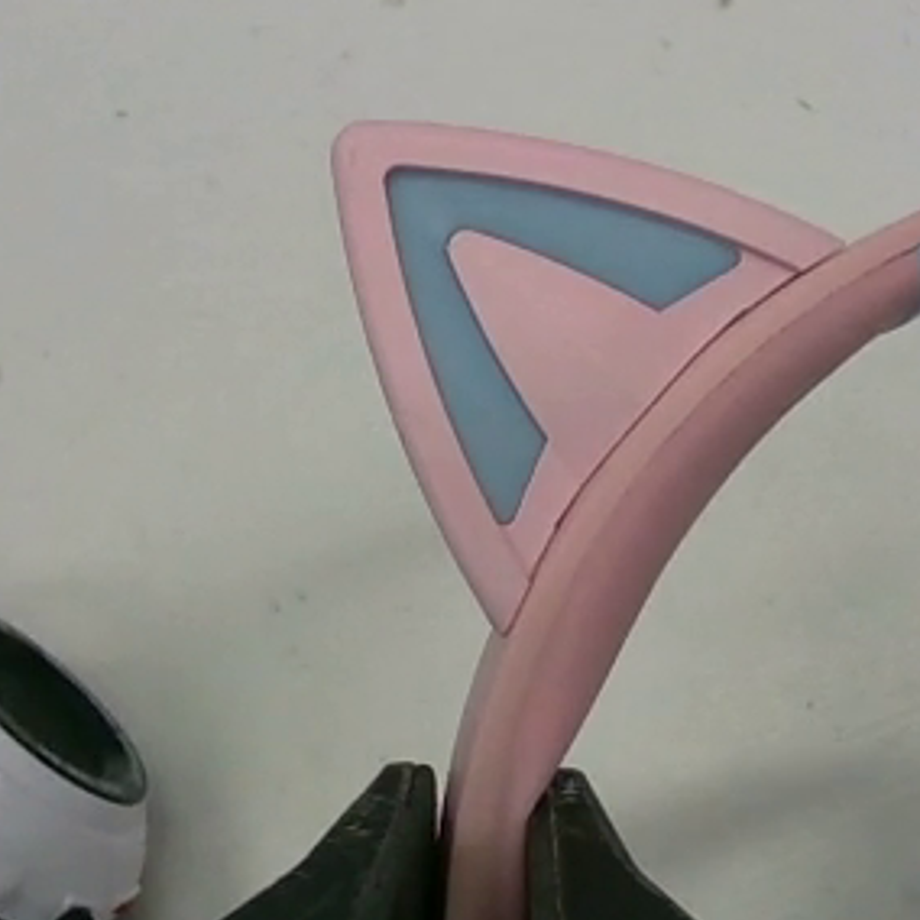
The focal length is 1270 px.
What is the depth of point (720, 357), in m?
0.126
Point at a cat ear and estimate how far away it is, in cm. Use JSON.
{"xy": [539, 280], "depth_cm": 12.9}
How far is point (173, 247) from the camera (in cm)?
40.0
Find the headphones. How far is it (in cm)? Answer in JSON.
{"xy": [591, 322], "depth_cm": 12.9}
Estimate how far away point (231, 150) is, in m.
0.408
